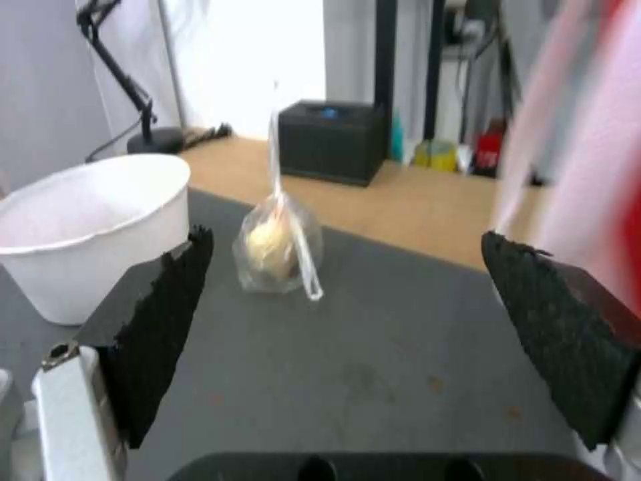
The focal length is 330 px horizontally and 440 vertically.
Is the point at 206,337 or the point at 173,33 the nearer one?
the point at 206,337

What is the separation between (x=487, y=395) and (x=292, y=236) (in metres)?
0.227

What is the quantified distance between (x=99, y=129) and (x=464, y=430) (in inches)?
51.57

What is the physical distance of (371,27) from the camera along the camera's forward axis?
80.1 centimetres

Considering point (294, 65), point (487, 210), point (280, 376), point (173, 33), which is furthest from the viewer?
point (173, 33)

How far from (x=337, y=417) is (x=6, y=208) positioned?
443 mm

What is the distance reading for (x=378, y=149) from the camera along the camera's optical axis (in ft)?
2.117

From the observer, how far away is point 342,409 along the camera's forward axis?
0.298 m

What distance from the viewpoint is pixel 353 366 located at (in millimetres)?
333

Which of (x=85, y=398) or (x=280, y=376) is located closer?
(x=85, y=398)

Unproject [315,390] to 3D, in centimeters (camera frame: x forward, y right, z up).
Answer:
(31.4, -0.9, -10.6)

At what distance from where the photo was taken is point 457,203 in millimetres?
570

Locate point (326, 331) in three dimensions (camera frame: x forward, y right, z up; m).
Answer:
(0.369, 0.002, -0.074)

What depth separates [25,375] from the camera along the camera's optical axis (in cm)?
34.9

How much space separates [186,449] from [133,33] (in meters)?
0.990

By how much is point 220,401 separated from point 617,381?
30.6cm

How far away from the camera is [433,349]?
342 millimetres

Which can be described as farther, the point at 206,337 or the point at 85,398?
the point at 206,337

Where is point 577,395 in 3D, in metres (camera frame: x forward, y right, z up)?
(0.083, 0.064, -0.029)

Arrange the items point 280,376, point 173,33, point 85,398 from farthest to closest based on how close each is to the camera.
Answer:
point 173,33 > point 280,376 > point 85,398

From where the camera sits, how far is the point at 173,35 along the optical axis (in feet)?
2.998

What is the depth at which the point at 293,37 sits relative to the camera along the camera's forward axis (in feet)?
2.304

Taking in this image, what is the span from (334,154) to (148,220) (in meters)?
0.349
